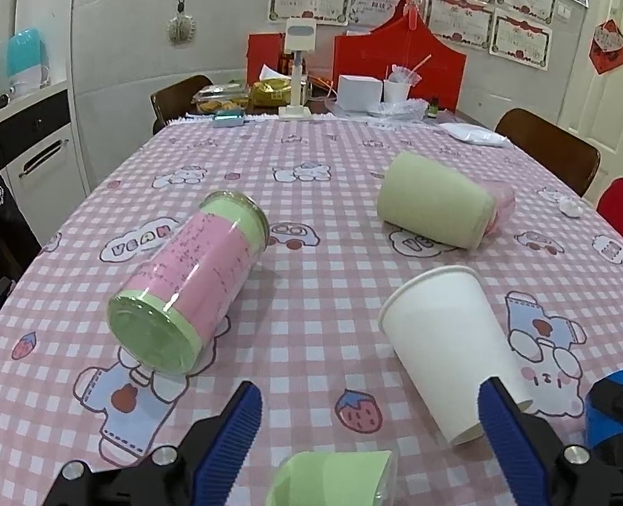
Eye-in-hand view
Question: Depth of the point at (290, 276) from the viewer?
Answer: 11.6 in

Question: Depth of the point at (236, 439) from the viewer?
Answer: 3.6 in

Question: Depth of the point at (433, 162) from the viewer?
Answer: 12.5 in

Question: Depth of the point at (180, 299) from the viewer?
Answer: 7.3 in

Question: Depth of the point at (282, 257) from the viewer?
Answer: 12.4 in

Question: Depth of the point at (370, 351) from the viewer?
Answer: 9.0 in

